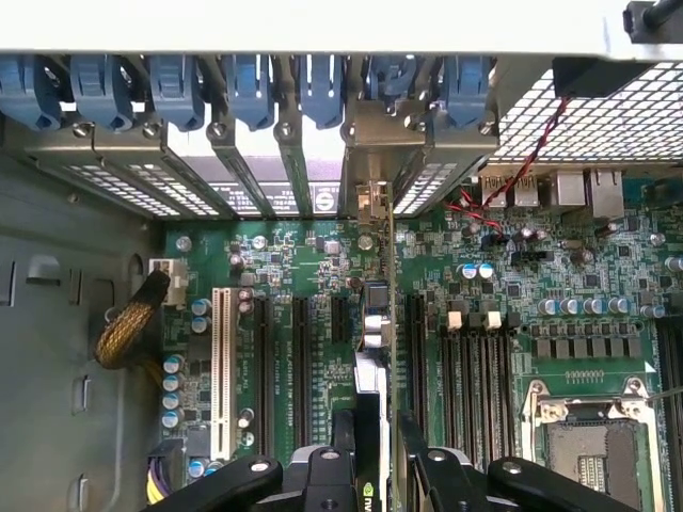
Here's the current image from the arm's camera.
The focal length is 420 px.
Is the black connector strips located at (301,352) less than 40 centimeters away from where the picture was taken? Reply YES or NO.
YES
Is the green motherboard located at (479,309) less than 40 centimeters away from where the picture was taken? Reply YES or NO.
YES
Is point (158,62) less than 20 centimeters away from where the picture was taken? Reply YES or NO.
YES
Is point (458,236) less than 49 centimeters away from where the picture was taken? Reply YES or NO.
YES
